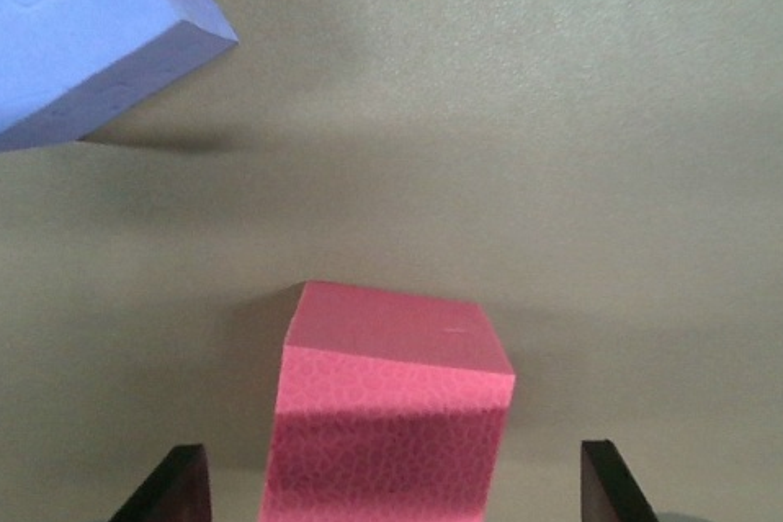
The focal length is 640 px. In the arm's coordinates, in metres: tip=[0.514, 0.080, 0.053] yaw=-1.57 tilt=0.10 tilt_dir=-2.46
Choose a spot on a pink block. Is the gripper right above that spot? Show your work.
Pink block: at (396, 382)
Going straight down, the gripper lands at: (397, 448)
Error right in the picture ≈ 0.001 m
Error up in the picture ≈ 0.018 m
Picture right, in the arm's axes = (cos(yaw), sin(yaw)) = (cos(-1.57), sin(-1.57)) = (0.001, -1.000)
Picture up, in the arm's axes = (-sin(yaw), cos(yaw)) = (1.000, 0.001)
Move = error right * picture right + error up * picture up = 0.001 * (0.001, -1.000) + 0.018 * (1.000, 0.001) = (0.018, -0.001) m
Goal = tip + move = (0.514, 0.080) + (0.018, -0.001) = (0.532, 0.079) m
Length of the move = sqrt(0.018^2 + (-0.001)^2) = 0.018 m
Lined up (within 0.02 m)? 0.018 < 0.02, so yes
